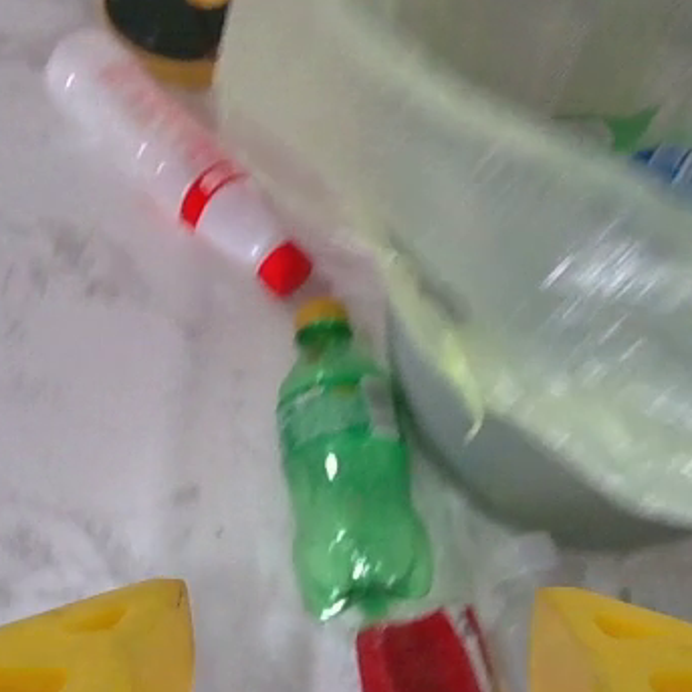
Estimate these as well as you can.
A crop window is centered on the red-label bottle at [152, 142]. To re-center it on the green bottle at [354, 483], which way should it slide, right or left?
=> right
A robot computes the horizontal offset from the green bottle at [354, 483] to the red-label bottle at [152, 142] in image pixels, with x increasing rightward. Is that offset negative or positive?
=> negative
If the photo were a map with north at the top, would the red-label bottle at [152, 142] be south of the green bottle at [354, 483]?
=> no
